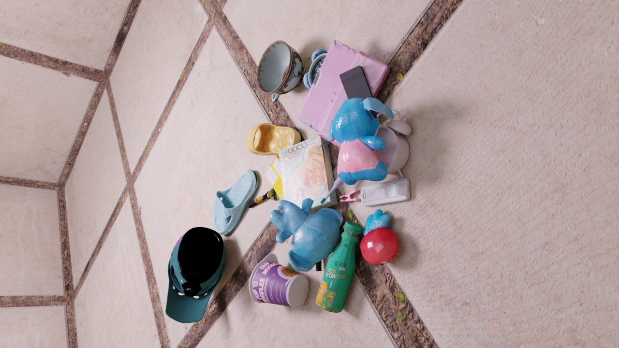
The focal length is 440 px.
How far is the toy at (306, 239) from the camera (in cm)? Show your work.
Opposite edges: (270, 219), (343, 219)
Real size: about 18.0 cm
Apparent size = 343 - 270 = 73 px
Depth = focal length * real size / apparent size = 440 * 18.0 / 73 = 108.5 cm
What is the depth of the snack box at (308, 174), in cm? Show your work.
Opposite edges: (301, 141), (312, 212)
Real size: about 19.2 cm
Apparent size = sqrt((312 - 301)^2 + (212 - 141)^2) = 72 px
Depth = focal length * real size / apparent size = 440 * 19.2 / 72 = 117.3 cm
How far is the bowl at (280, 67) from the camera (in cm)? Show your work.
Opposite edges: (279, 40), (279, 95)
Real size: about 16.2 cm
Apparent size = 95 - 40 = 55 px
Depth = focal length * real size / apparent size = 440 * 16.2 / 55 = 129.6 cm
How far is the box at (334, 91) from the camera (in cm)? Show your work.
Opposite edges: (362, 52), (321, 137)
Real size: about 23.6 cm
Apparent size = sqrt((362 - 321)^2 + (137 - 52)^2) = 94 px
Depth = focal length * real size / apparent size = 440 * 23.6 / 94 = 110.5 cm
